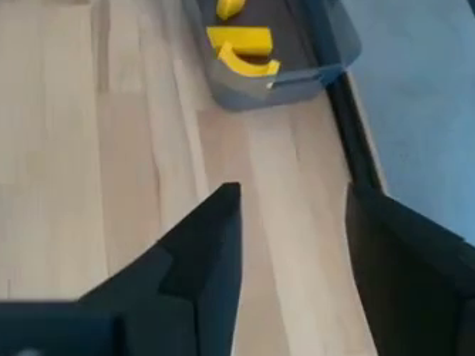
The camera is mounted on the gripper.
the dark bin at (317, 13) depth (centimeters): 51.2
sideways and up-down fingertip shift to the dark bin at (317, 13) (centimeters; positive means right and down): 6.1, 0.0
